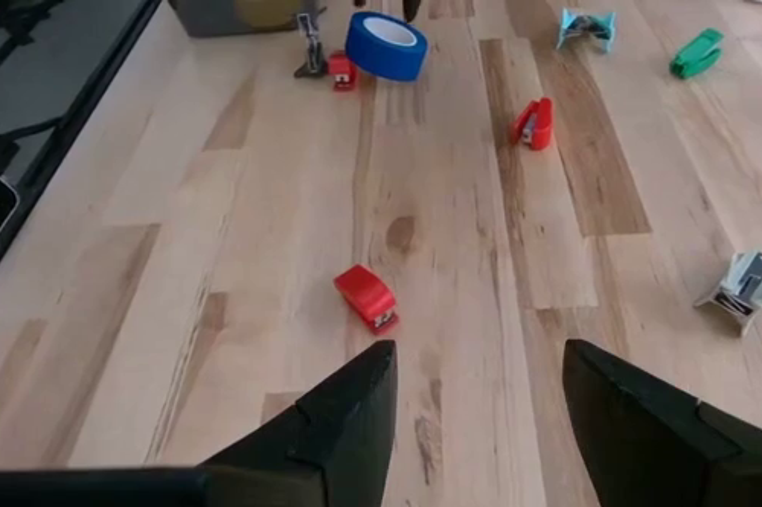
Operator: After a quarter turn clockwise of the image, which of the green stapler @ column 694, row 54 or the silver remover @ column 747, row 290 lies closer to the left edge?
Robot: the silver remover
Operator: A person stands across from the camera looking straight at it. To that person, is the silver remover @ column 747, row 290 on the right or left side of the teal remover @ column 584, row 29?
Robot: left
Operator: Assuming the silver remover @ column 747, row 290 and the green stapler @ column 694, row 54 were identical in real size, which would cover fewer pixels, the green stapler @ column 694, row 54 or the silver remover @ column 747, row 290?
Robot: the green stapler
Operator: If a sheet slid horizontally across the camera's lens and covered the teal remover @ column 584, row 29 before the silver remover @ column 747, row 290, which side did it come in from, left or right?
Robot: left
